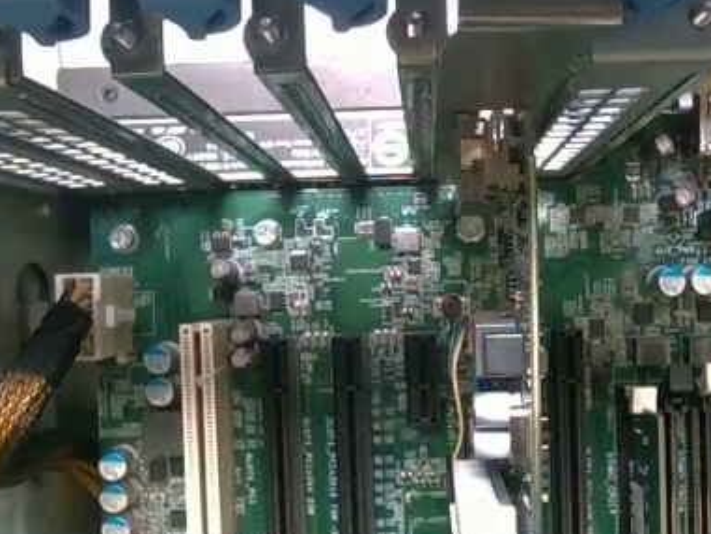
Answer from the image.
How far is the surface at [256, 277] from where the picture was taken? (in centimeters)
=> Approximately 21.8 centimeters
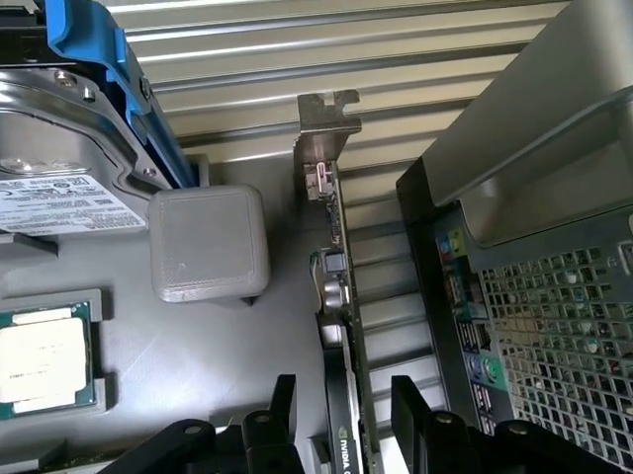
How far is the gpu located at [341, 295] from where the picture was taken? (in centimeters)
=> Approximately 16.0 centimeters
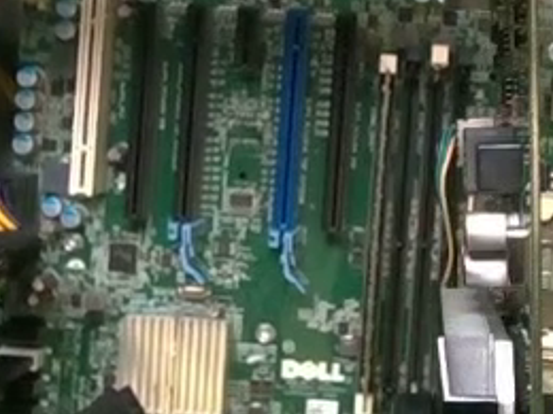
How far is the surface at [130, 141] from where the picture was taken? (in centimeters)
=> Approximately 35.9 centimeters
